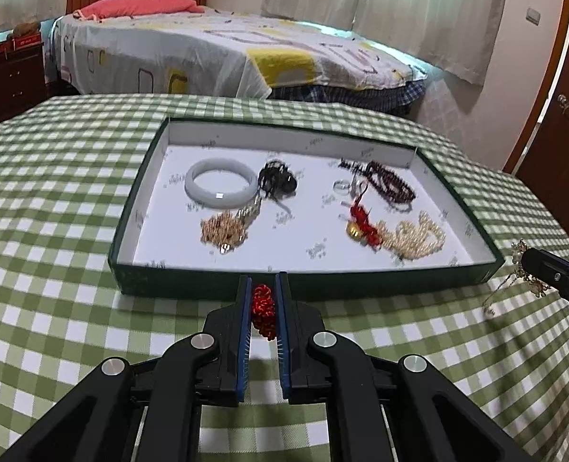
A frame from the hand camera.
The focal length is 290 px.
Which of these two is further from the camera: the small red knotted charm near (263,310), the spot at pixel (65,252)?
the spot at pixel (65,252)
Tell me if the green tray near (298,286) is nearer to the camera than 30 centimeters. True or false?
true
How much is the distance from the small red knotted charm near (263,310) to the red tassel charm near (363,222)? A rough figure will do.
17 centimeters
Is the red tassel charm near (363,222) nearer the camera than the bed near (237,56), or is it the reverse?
the red tassel charm
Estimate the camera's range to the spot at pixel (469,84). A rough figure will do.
131 centimeters
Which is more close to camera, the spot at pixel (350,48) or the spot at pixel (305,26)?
the spot at pixel (350,48)
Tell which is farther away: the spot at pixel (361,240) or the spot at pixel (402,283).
the spot at pixel (361,240)
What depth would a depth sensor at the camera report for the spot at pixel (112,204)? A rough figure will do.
22 centimeters
